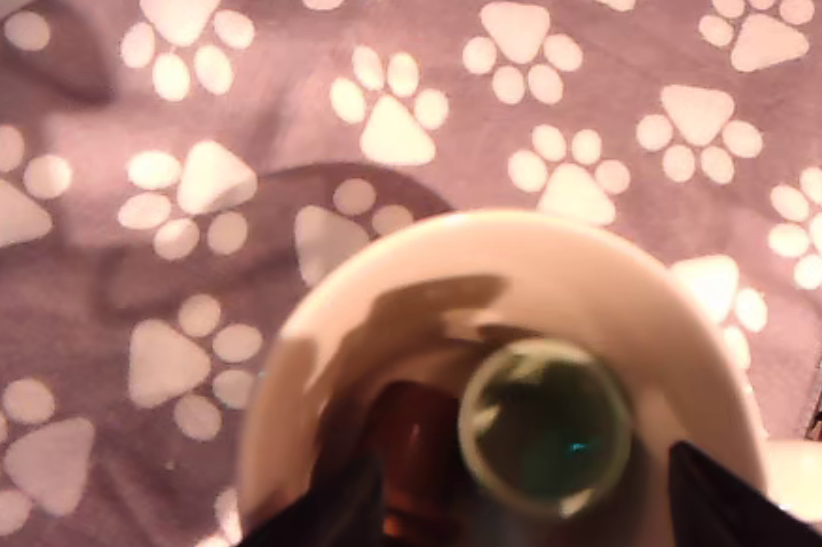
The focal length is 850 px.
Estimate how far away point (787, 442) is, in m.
0.149
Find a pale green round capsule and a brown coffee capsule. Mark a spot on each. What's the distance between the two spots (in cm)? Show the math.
Pale green round capsule: at (544, 429), depth ≈ 18.8 cm
Brown coffee capsule: at (416, 457), depth ≈ 17.2 cm
Difference across the image ≈ 2.7 cm
Depth difference = 18.8 - 17.2 = 1.6 cm
Straight-line distance = sqrt(difference across the image^2 + depth difference^2) = sqrt(2.7^2 + 1.6^2) = 3.1 cm
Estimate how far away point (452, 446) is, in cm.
18.0
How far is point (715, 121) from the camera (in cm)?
24.0
